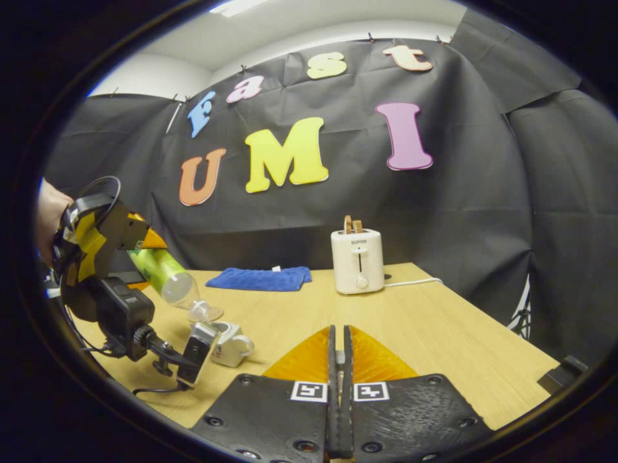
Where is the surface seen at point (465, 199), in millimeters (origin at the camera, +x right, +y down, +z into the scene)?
(542, -148, 592)

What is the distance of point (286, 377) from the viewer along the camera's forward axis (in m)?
0.07

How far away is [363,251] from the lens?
0.48 metres

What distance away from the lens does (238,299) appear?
1.783 feet

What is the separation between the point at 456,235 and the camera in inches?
24.43

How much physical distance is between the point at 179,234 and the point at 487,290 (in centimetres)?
153.1

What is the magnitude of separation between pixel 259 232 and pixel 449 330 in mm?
783

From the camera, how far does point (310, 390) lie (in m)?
0.06

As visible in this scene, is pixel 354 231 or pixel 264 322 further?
pixel 354 231

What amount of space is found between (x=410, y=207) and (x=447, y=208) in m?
0.14

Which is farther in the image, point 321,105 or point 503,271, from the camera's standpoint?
point 321,105

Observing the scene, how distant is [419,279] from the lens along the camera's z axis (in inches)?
21.78

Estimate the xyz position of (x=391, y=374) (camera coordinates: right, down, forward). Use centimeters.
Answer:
(3.5, 7.3, 6.9)

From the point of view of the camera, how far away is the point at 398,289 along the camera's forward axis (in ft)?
1.64

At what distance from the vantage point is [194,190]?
1.02 metres

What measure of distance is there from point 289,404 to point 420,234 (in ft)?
2.49

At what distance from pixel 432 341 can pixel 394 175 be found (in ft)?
2.04

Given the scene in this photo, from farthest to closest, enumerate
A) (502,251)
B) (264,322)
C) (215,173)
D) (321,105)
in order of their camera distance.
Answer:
(215,173)
(321,105)
(502,251)
(264,322)

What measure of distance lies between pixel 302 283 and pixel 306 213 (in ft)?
1.01

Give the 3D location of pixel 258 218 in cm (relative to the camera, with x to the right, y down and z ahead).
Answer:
(-21.3, -6.6, 87.9)

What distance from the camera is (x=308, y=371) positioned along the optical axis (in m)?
0.08

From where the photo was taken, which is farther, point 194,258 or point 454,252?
point 194,258

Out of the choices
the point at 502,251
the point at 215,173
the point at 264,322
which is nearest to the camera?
the point at 264,322
